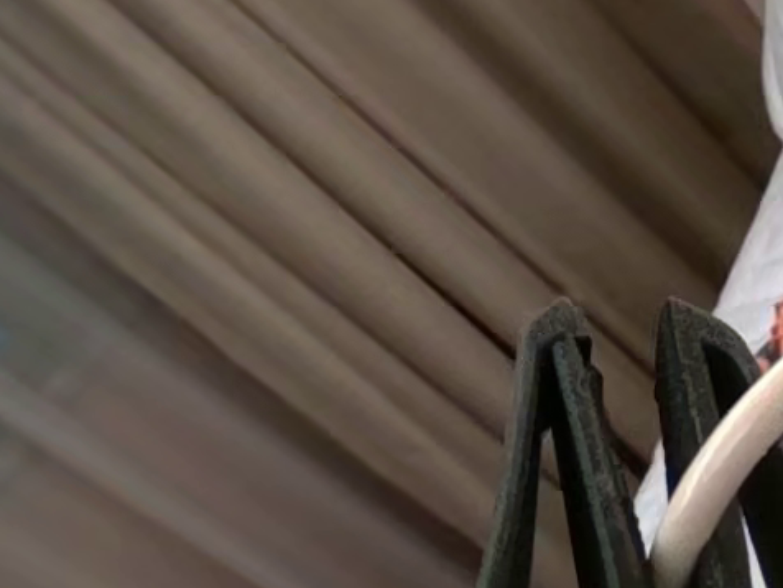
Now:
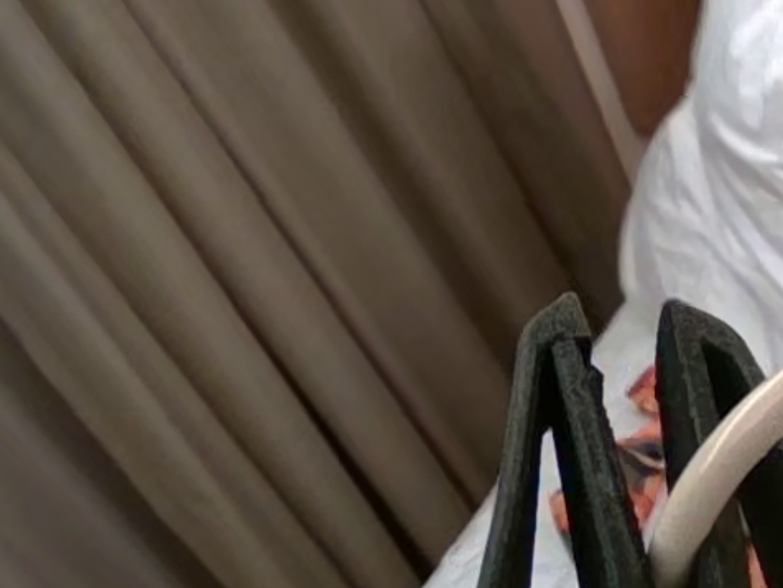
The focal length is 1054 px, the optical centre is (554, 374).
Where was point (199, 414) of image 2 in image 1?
[390, 367]
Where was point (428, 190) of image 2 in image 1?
[556, 91]
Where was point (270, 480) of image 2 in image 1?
[473, 415]
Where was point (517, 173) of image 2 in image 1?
[642, 50]
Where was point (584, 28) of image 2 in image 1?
out of view
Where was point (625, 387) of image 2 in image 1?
out of view
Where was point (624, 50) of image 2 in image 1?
out of view
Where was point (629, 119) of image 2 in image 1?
out of view
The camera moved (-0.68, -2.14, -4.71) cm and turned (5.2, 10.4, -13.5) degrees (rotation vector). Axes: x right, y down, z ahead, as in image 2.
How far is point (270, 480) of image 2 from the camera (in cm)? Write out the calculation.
Match in image 1: (473, 415)
Lens distortion: small
Corrected for the turn = (473, 415) rotated by (-5.2, -10.4, 13.5) degrees = (257, 470)
Shift in x = 257 - 270 = -13 px
Pixels from centre = 257 - 554 = -297 px
Depth = (focal length * move right - pixels from centre * move ahead) / shift = (1054 * (-0.68) - (-297) * (-4.71)) / (-13) = (-716.72 - 1398.87) / (-13) = -2115.59 / (-13) = 162.7 cm
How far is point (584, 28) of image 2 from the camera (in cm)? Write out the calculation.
Match in image 1: out of view, so can't triangulate
Depth by eye: about 151.8 cm
